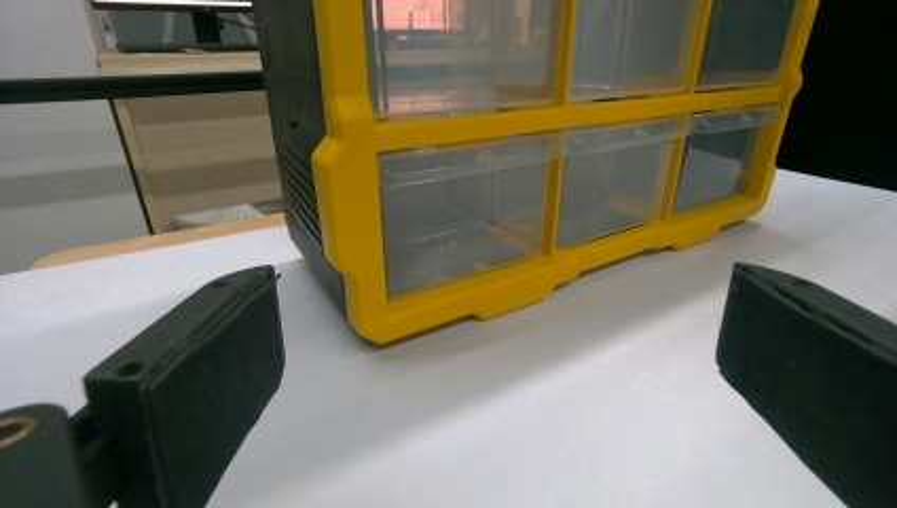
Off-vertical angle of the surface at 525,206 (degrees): 2
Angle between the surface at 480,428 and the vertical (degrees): 90
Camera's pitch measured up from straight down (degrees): 65
